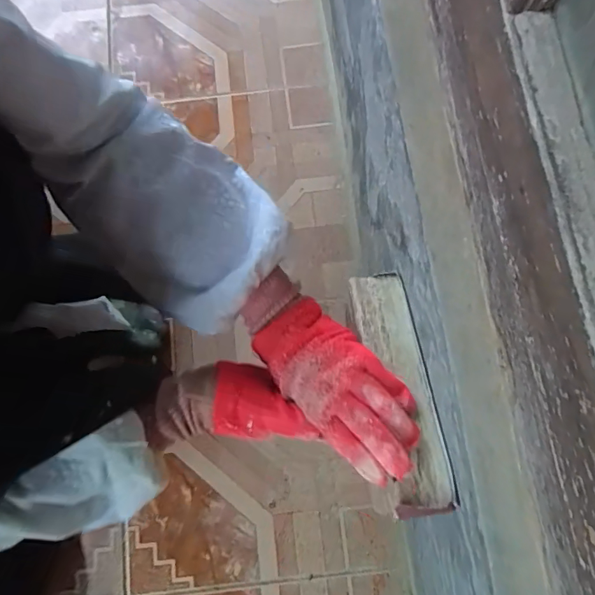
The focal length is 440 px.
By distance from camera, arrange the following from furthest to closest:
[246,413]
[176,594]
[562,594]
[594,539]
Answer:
1. [176,594]
2. [246,413]
3. [562,594]
4. [594,539]

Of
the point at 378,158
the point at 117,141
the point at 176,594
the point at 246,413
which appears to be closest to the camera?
the point at 117,141

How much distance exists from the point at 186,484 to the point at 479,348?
36.2 centimetres

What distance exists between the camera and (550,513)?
0.240 meters

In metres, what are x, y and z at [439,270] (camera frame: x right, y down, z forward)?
(0.097, -0.018, 0.297)

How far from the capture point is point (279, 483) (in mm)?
487

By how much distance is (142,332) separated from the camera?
0.493m

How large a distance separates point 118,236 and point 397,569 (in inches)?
17.17

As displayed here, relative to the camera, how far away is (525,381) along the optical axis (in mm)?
249

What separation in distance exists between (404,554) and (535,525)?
0.823 feet

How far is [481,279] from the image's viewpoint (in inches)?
11.38

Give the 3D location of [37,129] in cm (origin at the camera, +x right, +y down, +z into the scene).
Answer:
(-15.3, -9.9, 25.6)

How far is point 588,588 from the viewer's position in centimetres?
21.2

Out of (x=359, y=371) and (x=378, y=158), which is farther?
(x=378, y=158)

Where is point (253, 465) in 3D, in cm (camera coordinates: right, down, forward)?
(-5.0, 19.0, 49.2)

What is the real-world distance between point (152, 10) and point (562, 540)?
75.7 cm

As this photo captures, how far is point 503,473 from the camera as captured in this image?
0.266 metres

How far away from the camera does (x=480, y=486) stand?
270 mm

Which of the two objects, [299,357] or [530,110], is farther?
[299,357]

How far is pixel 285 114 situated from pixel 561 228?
0.463 m

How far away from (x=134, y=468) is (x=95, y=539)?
0.215 meters

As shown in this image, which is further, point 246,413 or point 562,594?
point 246,413

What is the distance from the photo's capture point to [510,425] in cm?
27.2
